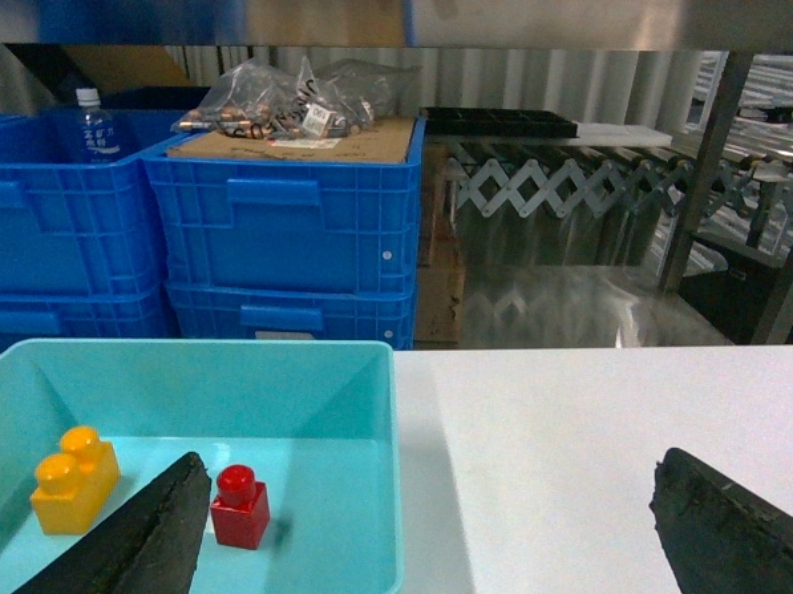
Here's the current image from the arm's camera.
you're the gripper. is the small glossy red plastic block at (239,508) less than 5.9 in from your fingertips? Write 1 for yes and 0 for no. 0
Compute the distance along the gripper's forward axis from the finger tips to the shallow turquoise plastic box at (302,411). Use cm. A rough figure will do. 30 cm
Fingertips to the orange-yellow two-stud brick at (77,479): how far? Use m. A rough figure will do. 0.36 m
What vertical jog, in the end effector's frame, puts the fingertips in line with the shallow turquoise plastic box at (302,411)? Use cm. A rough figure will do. Down by 23 cm
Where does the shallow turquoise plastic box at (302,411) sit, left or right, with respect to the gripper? Left
